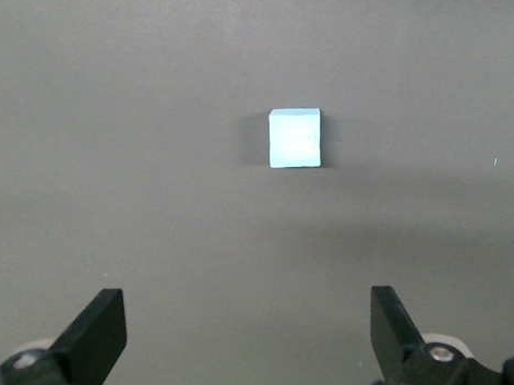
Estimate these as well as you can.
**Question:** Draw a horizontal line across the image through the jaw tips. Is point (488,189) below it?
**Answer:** No.

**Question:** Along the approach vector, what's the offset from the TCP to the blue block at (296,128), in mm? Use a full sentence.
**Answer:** Along the tool axis, the blue block at (296,128) sits beyond the tool tip by 332 mm.

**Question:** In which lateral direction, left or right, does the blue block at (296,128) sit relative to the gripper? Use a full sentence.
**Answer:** For alignment with the blue block at (296,128), the direction of travel is right.

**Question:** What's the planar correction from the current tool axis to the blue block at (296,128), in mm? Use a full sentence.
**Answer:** To line the gripper up with the blue block at (296,128) in its own frame, it should move 33 mm right and 65 mm up.

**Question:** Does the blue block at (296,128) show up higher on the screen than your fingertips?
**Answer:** Yes.

